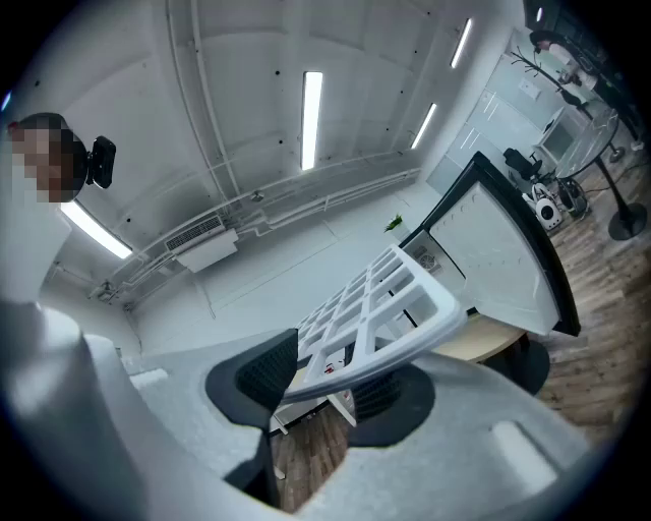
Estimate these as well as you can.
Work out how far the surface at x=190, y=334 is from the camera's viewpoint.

Looks like 1.968 meters.

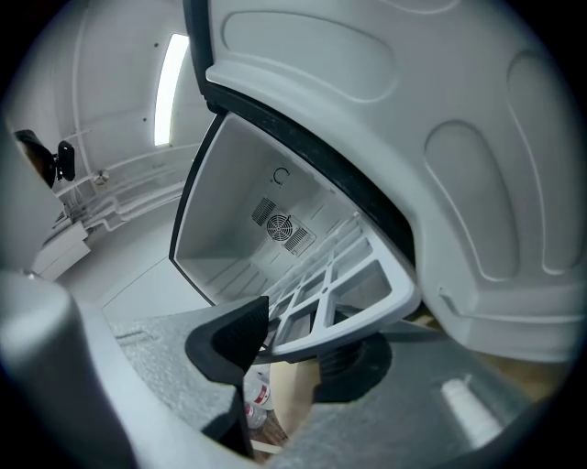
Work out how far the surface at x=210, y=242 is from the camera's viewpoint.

Looks like 0.401 meters.

